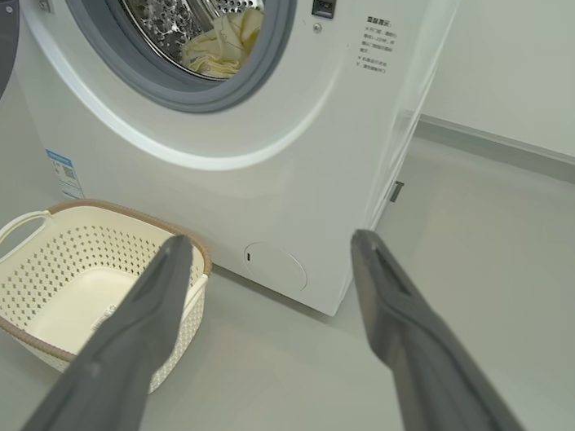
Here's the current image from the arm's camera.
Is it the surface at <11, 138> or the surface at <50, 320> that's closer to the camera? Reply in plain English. Of the surface at <50, 320> and the surface at <11, 138>, the one nearer the lens is the surface at <50, 320>.
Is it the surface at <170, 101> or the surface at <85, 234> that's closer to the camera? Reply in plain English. Of the surface at <85, 234> and the surface at <170, 101>, the one nearer the lens is the surface at <170, 101>.
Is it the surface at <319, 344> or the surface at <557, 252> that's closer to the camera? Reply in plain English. Of the surface at <557, 252> and the surface at <319, 344>, the one nearer the lens is the surface at <319, 344>.
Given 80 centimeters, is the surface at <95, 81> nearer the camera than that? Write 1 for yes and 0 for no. 1
